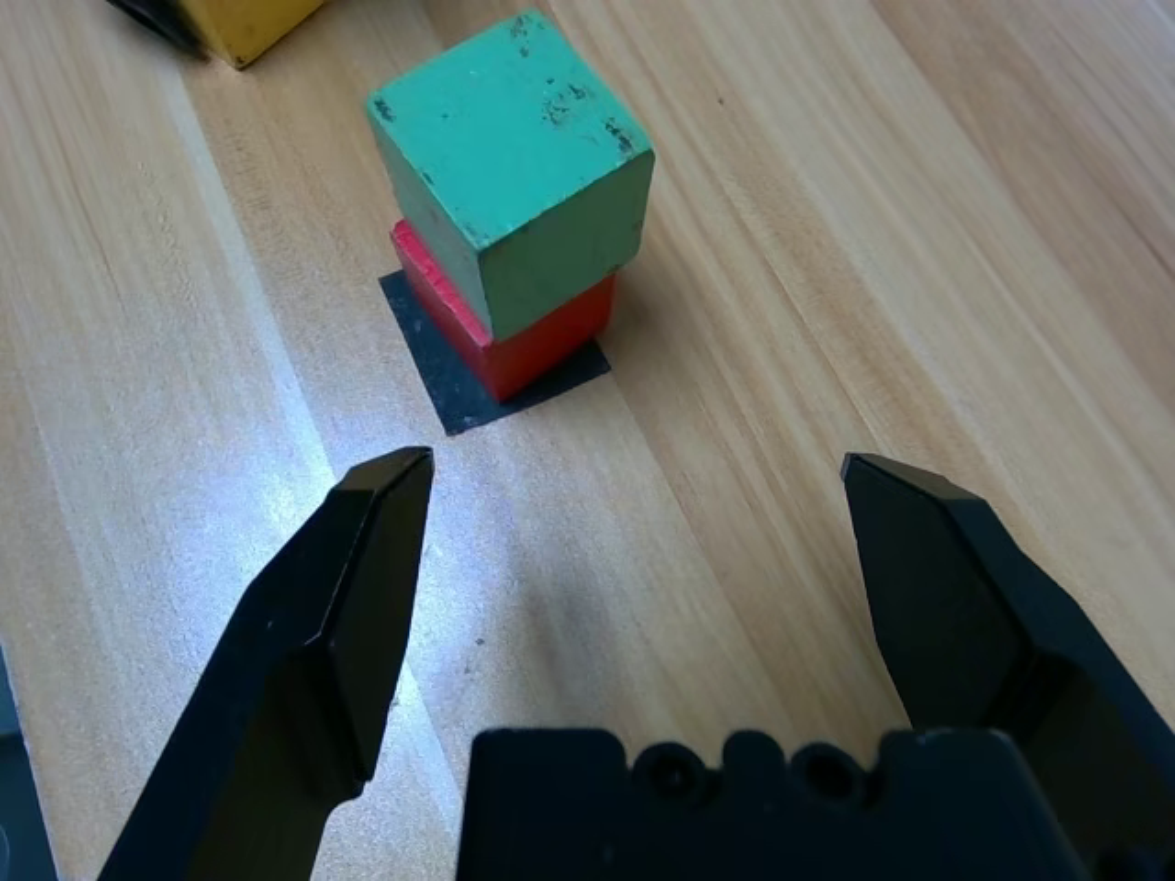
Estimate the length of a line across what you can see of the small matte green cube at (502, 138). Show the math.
True size: about 5.5 cm
Endpoints: (447, 51), (593, 282)
Size in pixels = sqrt((593 - 447)^2 + (282 - 51)^2) = 273 px
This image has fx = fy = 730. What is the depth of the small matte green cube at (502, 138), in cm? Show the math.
Distance from the camera = focal length * true size / size in pixels = 730 * 5.5 / 273 = 14.7 cm
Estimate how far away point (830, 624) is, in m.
0.186
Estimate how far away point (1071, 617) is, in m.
0.083
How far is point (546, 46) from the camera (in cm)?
14.3
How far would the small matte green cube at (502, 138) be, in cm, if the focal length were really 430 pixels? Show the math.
Distance from the camera = focal length * true size / size in pixels = 430 * 5.5 / 273 = 8.7 cm
